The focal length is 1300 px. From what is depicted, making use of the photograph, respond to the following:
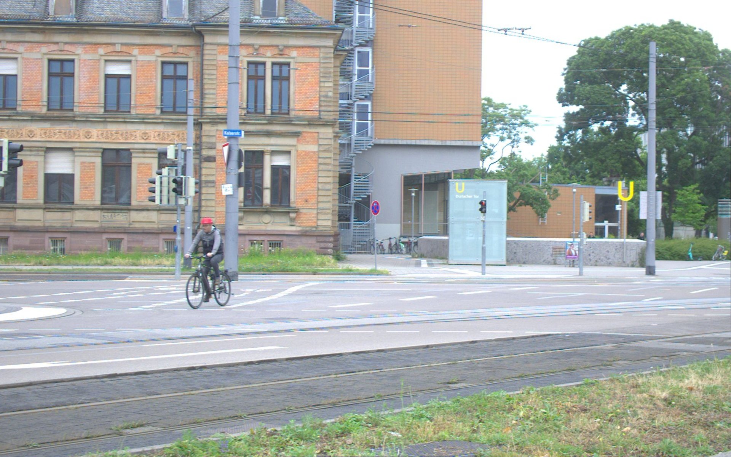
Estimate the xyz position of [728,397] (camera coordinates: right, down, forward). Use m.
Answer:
(3.06, 1.44, 10.91)

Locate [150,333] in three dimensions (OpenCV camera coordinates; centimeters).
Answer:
(-304, 157, 1873)

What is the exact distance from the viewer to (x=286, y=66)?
199ft

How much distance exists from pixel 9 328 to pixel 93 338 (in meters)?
2.90

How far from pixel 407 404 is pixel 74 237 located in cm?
5134

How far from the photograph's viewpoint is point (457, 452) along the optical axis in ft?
26.1

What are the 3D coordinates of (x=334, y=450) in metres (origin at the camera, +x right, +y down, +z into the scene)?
(-0.18, 1.40, 8.10)

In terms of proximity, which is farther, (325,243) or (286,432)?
(325,243)

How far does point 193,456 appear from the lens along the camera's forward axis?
7.74m

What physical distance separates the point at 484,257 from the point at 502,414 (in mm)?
54271

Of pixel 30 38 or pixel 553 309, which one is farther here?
pixel 30 38

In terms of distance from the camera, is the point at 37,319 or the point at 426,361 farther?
the point at 37,319

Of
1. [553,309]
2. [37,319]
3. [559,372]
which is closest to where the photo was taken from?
[559,372]

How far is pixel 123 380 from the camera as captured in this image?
1233 cm

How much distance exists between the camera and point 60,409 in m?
10.5

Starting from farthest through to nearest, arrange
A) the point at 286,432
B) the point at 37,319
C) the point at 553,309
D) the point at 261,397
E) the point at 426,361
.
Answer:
the point at 553,309
the point at 37,319
the point at 426,361
the point at 261,397
the point at 286,432

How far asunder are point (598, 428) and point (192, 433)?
114 inches

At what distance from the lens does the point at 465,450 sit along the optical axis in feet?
26.3

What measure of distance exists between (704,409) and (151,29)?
53.0 metres

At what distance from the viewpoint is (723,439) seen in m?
8.89

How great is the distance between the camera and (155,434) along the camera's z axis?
935 centimetres

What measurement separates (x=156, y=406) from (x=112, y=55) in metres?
51.7

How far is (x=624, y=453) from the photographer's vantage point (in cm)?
805
